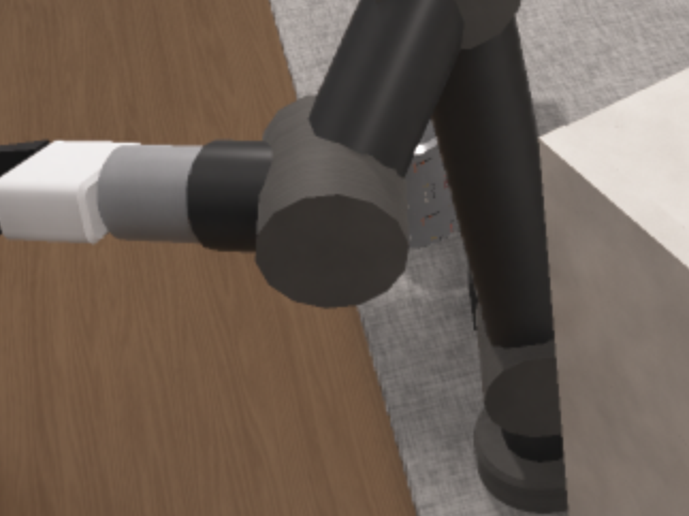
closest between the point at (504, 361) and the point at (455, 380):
The point at (504, 361)
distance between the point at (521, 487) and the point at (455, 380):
14.6 centimeters
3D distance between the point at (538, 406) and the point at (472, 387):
17.2 centimeters
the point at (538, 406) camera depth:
98.2 centimeters
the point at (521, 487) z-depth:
103.3 centimeters
